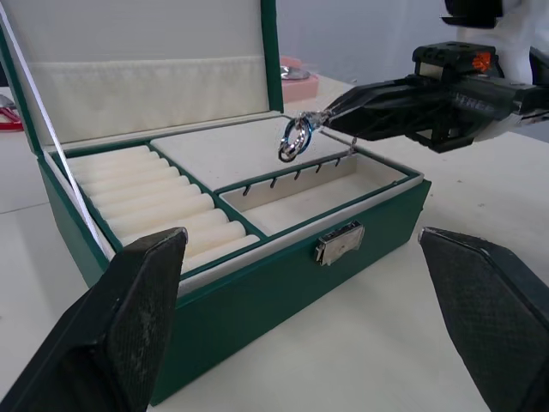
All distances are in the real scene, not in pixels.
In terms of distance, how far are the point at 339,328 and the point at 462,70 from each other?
0.16 meters

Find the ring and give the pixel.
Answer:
(296,142)

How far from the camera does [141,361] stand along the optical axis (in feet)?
0.22

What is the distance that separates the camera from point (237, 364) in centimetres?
17.3

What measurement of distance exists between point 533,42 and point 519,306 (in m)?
0.20

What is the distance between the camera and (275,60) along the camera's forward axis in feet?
1.11

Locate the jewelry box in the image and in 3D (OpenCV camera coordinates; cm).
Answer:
(283, 284), at (0.5, 4.0, 17.7)

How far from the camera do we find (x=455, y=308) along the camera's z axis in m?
0.08

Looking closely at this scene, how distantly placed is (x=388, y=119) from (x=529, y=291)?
14.2 centimetres

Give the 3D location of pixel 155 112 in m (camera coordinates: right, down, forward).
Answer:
(-0.100, -0.080, 0.284)

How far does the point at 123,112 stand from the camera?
0.875 feet

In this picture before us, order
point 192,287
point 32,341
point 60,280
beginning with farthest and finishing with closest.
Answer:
1. point 60,280
2. point 32,341
3. point 192,287

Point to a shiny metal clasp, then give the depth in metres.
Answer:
(340, 243), 0.185 metres

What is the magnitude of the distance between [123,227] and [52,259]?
0.10m

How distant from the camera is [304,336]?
19.1 centimetres

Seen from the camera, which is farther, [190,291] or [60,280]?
[60,280]

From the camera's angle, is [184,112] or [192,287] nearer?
[192,287]

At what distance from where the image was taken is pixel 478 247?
0.08 meters

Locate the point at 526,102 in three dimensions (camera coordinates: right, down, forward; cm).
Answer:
(12.5, -5.2, 16.5)

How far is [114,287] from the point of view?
0.07 metres
